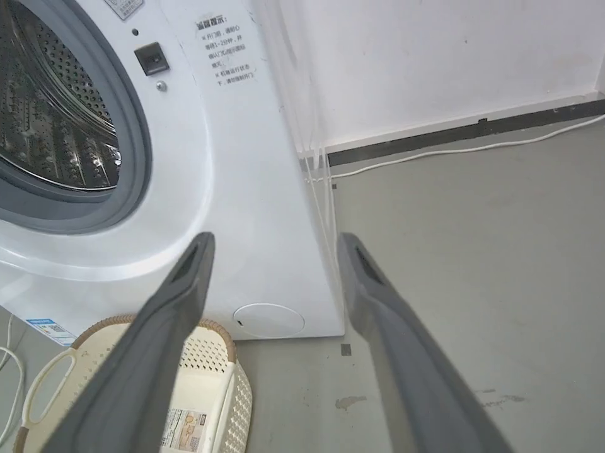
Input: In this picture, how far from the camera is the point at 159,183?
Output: 32.6 cm
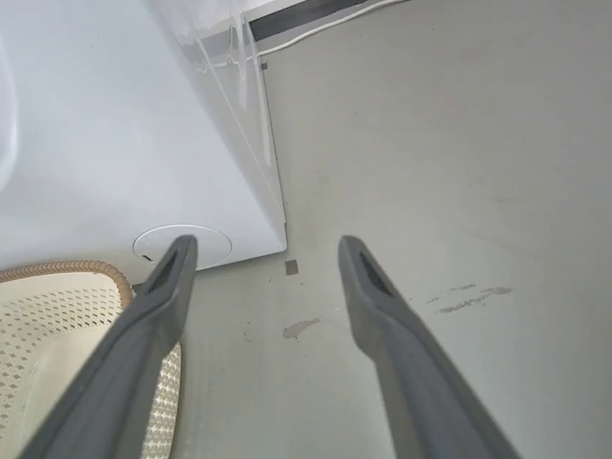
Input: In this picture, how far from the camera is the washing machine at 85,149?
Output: 25.3 cm
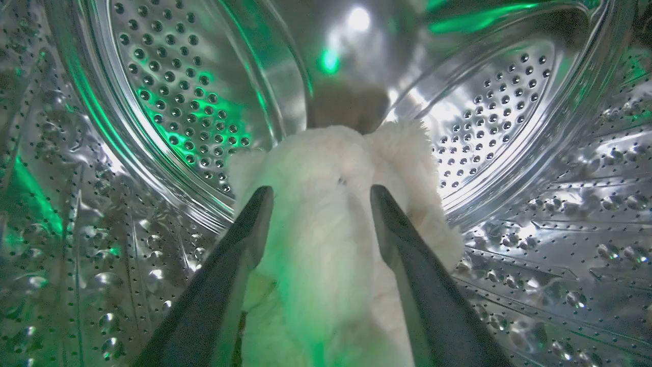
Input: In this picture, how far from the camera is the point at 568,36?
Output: 22.9 cm
